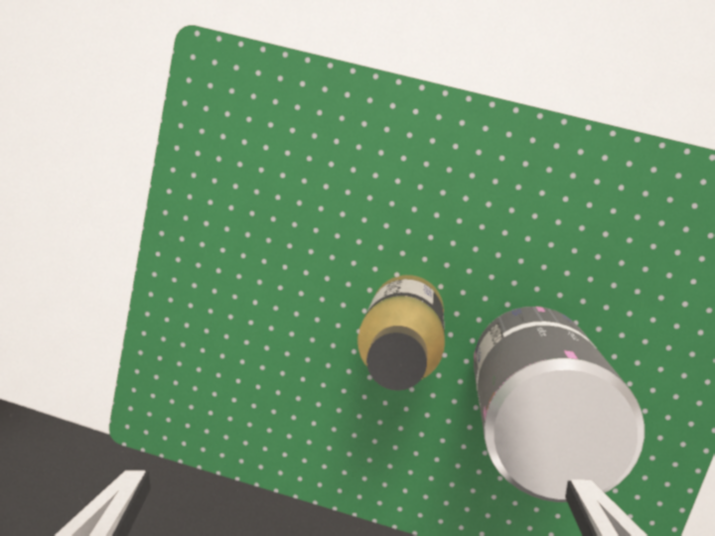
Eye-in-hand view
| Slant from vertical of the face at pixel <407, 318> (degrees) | 27° |
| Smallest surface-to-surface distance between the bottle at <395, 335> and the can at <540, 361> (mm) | 26 mm |
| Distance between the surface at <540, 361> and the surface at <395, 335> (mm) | 70 mm |
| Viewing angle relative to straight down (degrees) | 13° |
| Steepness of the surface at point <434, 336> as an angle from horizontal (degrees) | 63° |
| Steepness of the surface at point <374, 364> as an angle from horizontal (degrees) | 0° |
